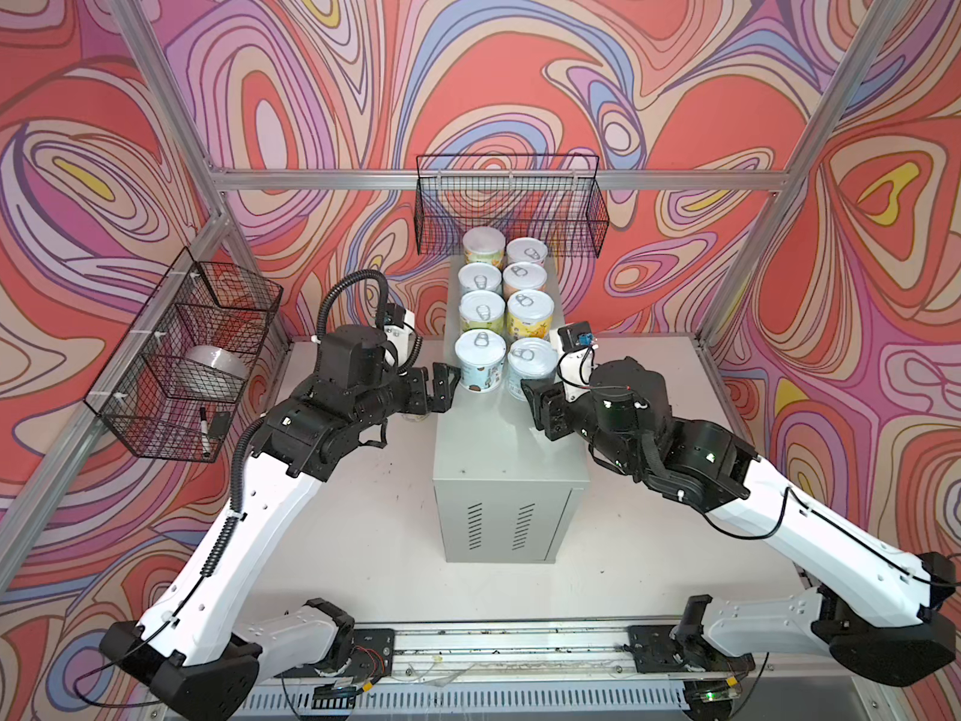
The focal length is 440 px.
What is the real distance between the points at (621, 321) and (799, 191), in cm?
48.3
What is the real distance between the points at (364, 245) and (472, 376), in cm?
58.5
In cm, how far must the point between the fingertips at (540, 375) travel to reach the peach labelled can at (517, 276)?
21.3
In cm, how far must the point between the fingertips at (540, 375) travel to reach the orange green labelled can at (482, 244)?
28.8
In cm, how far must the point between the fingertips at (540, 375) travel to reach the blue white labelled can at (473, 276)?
23.2
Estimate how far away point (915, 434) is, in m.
0.67
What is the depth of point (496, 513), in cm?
66.7
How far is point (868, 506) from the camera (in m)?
0.76
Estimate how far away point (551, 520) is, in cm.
68.7
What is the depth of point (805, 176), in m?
0.91
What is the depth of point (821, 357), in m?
0.85
